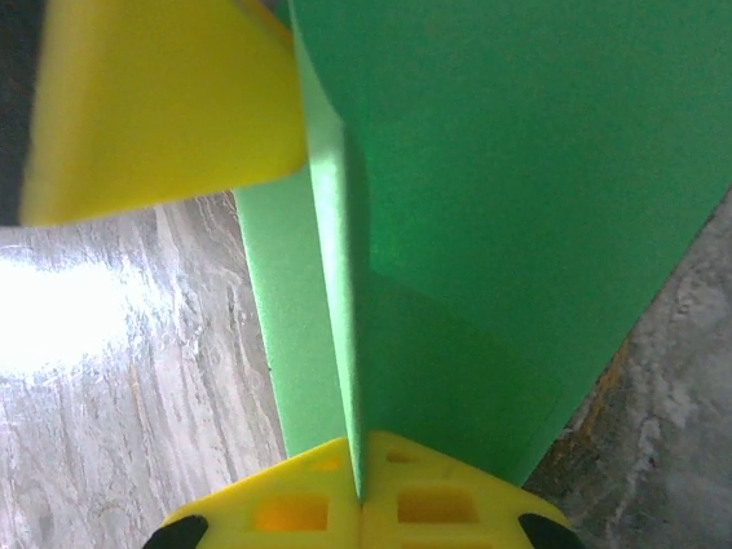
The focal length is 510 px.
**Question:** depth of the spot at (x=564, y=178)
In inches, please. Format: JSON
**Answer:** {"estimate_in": 3.1}

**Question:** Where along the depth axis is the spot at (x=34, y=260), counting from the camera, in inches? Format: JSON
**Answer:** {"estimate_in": 8.0}

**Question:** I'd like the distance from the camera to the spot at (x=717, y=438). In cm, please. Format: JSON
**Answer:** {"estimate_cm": 7.3}

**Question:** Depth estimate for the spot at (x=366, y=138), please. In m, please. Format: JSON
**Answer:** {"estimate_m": 0.095}

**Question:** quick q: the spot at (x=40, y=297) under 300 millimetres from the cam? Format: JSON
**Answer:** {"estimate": true}

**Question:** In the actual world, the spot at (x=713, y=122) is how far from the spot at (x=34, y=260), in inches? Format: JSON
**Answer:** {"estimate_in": 9.0}

